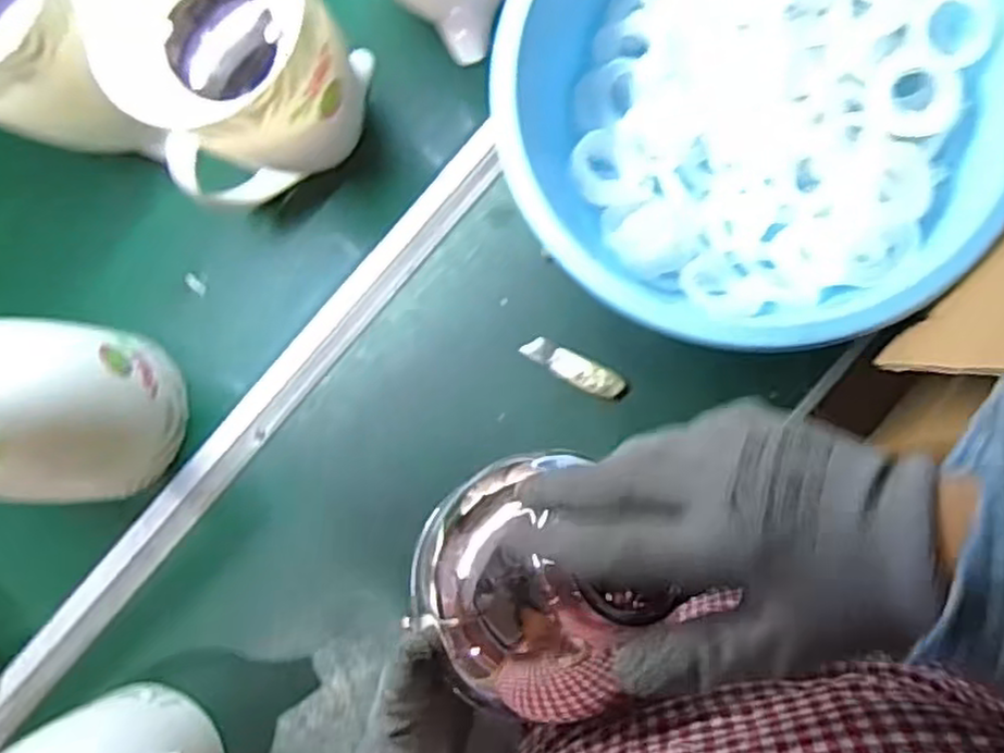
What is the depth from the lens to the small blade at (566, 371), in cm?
65.7
